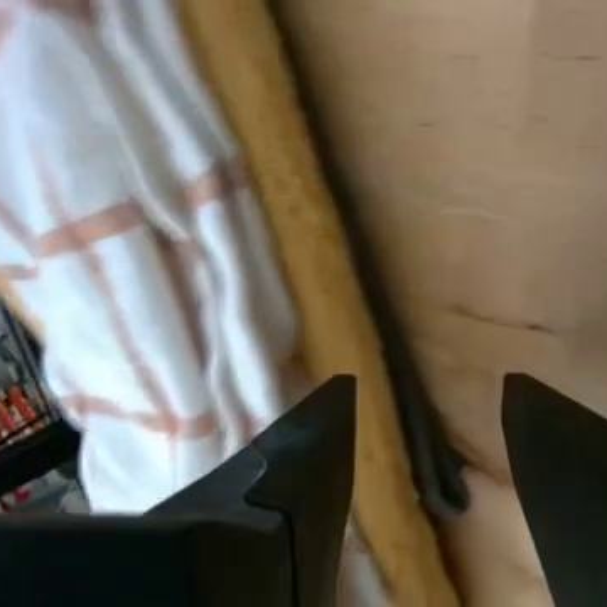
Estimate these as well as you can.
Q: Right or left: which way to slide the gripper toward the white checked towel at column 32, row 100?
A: Left
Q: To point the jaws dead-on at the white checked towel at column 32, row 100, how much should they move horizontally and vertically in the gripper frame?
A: Left by 9.6 centimeters / up by 5.6 centimeters
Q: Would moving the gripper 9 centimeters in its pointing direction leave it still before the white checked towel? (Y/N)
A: N
